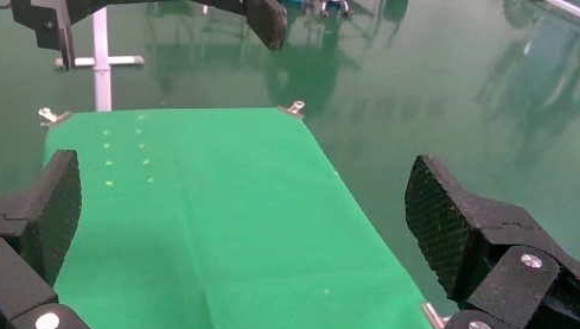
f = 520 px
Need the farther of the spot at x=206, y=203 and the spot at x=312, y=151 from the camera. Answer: the spot at x=312, y=151
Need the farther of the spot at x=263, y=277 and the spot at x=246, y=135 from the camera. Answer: the spot at x=246, y=135
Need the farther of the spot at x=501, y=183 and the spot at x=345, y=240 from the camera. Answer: the spot at x=501, y=183
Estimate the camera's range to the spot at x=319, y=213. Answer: about 963 mm
